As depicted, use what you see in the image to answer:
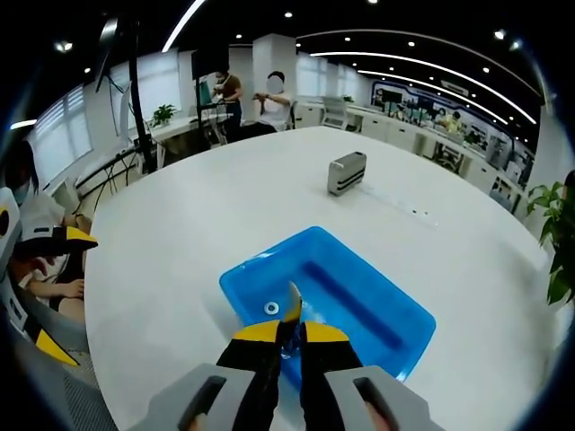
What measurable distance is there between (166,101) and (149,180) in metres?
3.899

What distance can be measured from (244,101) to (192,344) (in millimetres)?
4515

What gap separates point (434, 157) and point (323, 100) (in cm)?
277.3

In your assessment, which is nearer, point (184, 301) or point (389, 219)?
point (184, 301)

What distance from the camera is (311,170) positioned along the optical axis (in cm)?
45.8

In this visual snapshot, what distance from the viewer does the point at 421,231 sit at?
11.27 inches

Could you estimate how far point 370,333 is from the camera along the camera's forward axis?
0.160m

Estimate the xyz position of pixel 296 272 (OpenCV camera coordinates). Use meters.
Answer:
(0.008, 0.051, 0.219)

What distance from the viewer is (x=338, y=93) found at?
174.49 inches

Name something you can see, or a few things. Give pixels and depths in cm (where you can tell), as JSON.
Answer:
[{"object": "blue container", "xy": [377, 319], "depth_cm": 16.7}, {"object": "tweezers", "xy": [291, 304]}]

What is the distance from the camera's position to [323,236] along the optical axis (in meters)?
0.200

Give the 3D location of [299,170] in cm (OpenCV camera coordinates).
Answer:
(2.4, -14.5, 45.4)

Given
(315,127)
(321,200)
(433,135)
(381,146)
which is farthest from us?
(433,135)

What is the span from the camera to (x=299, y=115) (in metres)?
2.666

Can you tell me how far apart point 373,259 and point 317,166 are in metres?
0.316

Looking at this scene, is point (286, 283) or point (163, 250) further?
point (163, 250)

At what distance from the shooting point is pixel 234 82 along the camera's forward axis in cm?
169.2

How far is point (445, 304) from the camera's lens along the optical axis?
0.174m
